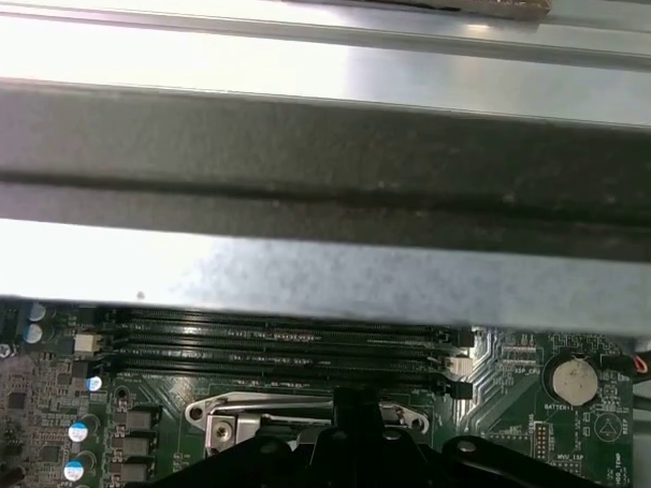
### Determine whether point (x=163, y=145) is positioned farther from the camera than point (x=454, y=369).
no

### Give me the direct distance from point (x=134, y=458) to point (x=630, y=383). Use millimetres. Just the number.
216

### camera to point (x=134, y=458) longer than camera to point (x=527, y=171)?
yes

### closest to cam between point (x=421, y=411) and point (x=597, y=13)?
point (x=421, y=411)

